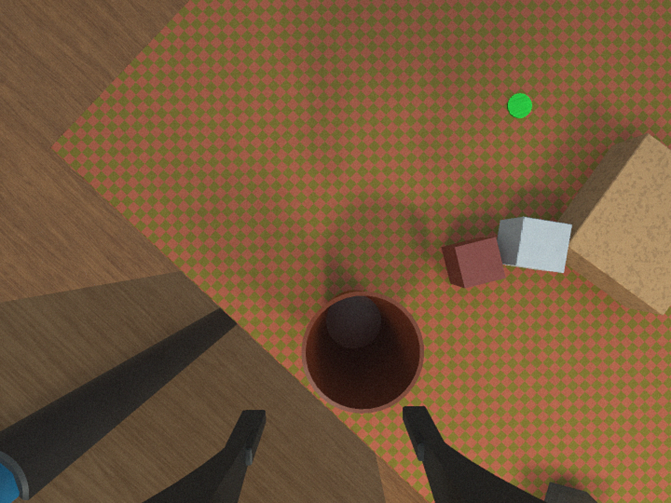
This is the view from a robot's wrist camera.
Tell me how far into the scene the coin at x=519, y=105 sits, measured from the camera. (Unit: meters)
Answer: ~0.344 metres
i need the depth for the box at x=625, y=225
(Unit: meters)
Answer: ~0.309 metres
Estimate depth: the block at x=534, y=243. (Unit: meters)
Answer: ~0.305 metres
the depth at the cube at x=473, y=262 (meters)?
Answer: ~0.310 metres
Is the cup at x=362, y=351 at less than 0.2 metres from the camera?
Answer: no
Which is nearer in depth, the point at x=29, y=315 or the point at x=26, y=225?
Answer: the point at x=29, y=315
What's the camera depth reading for the point at x=626, y=261 (meters)?
Answer: ~0.309 metres
Please compute the straight-line distance between the box at x=625, y=225 and the cube at x=473, y=262. (Unit: meters)
Answer: ~0.140 metres
